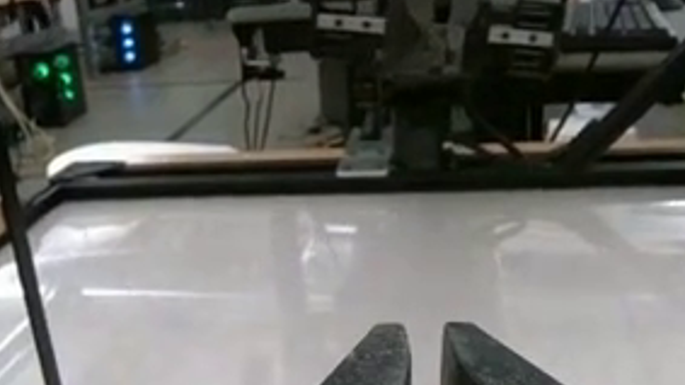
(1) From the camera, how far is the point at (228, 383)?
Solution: roughly 45.1 centimeters
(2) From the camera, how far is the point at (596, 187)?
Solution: roughly 73.7 centimeters
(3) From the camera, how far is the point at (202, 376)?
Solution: roughly 46.2 centimeters
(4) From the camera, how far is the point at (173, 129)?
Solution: roughly 392.3 centimeters
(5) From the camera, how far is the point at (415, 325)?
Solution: roughly 50.3 centimeters
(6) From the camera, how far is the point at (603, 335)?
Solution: roughly 47.1 centimeters
